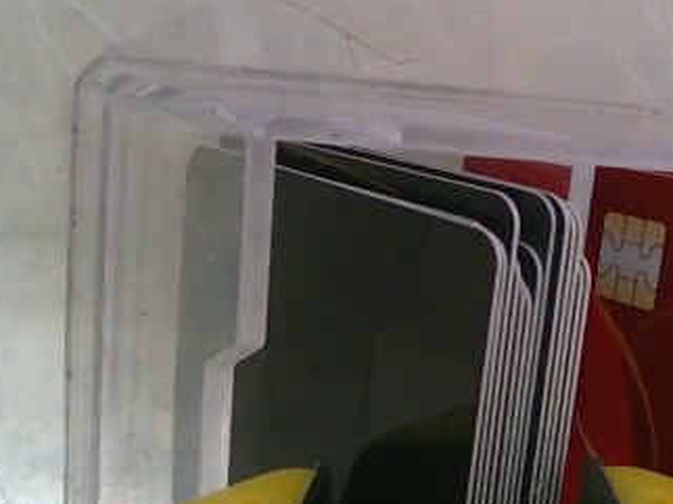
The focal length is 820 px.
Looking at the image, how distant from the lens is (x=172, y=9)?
118 mm

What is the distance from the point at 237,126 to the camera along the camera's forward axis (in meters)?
0.12

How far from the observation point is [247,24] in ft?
0.40

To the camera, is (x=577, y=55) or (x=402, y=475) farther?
(x=577, y=55)

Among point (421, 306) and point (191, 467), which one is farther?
point (191, 467)

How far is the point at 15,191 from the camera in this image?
0.394 feet

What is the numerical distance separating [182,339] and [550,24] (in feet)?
0.26

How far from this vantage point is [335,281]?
9.7 centimetres

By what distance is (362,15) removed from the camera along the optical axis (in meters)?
0.12

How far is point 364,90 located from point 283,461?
0.06 meters

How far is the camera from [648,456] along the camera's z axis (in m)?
0.11

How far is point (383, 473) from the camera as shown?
0.09 meters

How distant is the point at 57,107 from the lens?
11.8 centimetres

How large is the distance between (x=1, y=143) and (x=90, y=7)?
0.88 inches

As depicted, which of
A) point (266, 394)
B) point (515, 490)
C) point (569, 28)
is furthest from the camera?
point (569, 28)

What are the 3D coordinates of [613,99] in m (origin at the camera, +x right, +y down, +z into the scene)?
(0.049, -0.027, 0.139)

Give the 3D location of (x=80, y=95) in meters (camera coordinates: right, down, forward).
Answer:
(-0.035, -0.022, 0.119)

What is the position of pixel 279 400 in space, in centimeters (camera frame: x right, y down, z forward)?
(-0.7, 1.9, 10.9)

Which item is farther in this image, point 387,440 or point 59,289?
point 59,289

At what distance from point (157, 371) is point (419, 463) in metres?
0.06

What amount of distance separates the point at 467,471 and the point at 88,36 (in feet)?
0.26

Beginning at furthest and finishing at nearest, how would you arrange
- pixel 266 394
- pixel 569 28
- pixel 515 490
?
pixel 569 28
pixel 266 394
pixel 515 490
